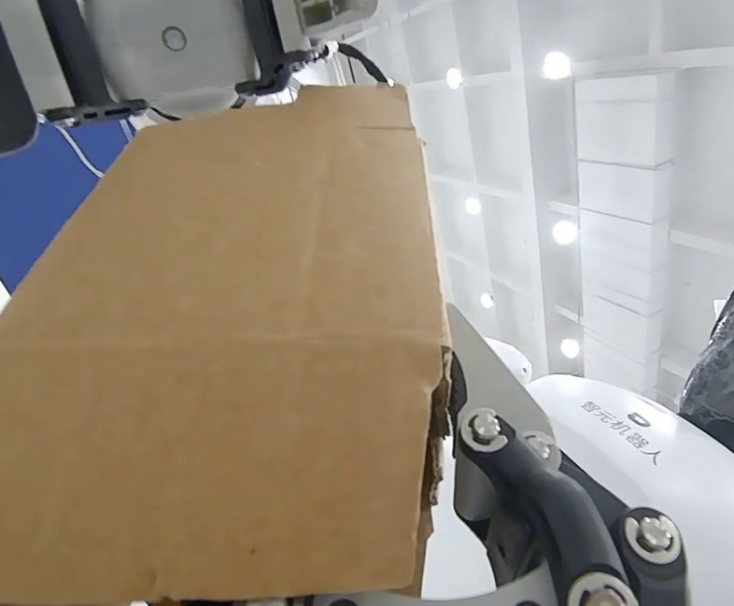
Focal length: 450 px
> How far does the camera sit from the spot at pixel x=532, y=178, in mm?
6327 millimeters.
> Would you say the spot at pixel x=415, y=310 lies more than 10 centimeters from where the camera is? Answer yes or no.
No.
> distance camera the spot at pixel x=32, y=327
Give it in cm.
7.8 centimeters.
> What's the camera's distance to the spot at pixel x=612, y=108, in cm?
528.4 centimeters.
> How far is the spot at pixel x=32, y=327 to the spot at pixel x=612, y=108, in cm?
657.3 centimeters.
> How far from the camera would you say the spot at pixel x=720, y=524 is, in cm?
26.1 centimeters.
